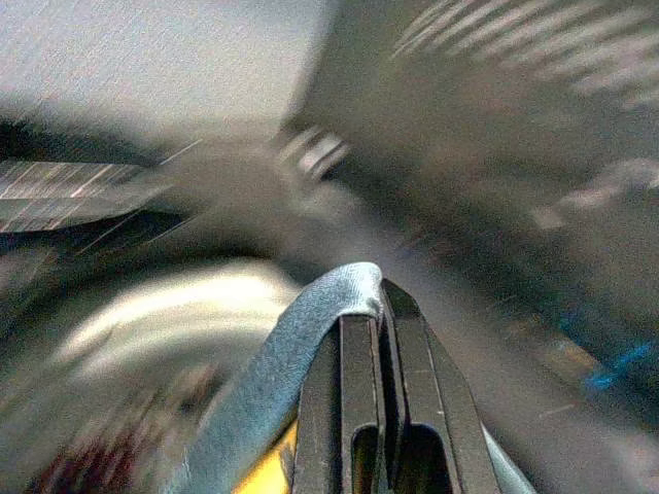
In camera coordinates, the spot at (408, 227) has a depth of 32.5 centimeters.
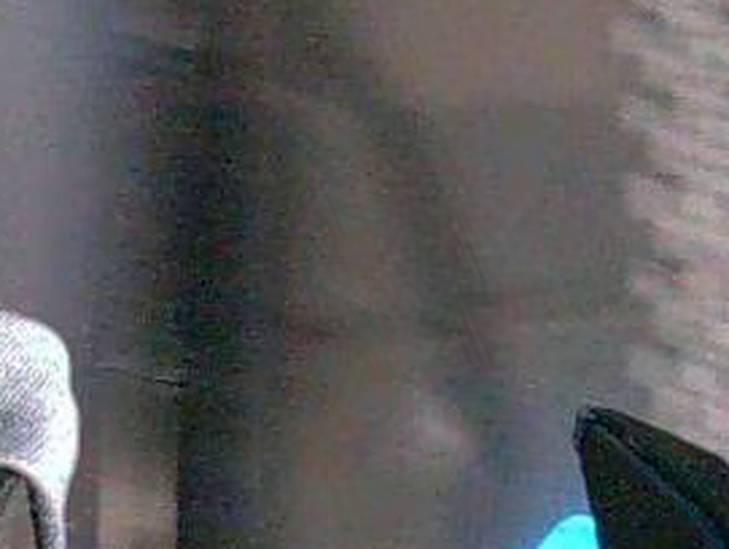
In camera coordinates, the spot at (679, 539) has a depth of 9.4 centimeters.
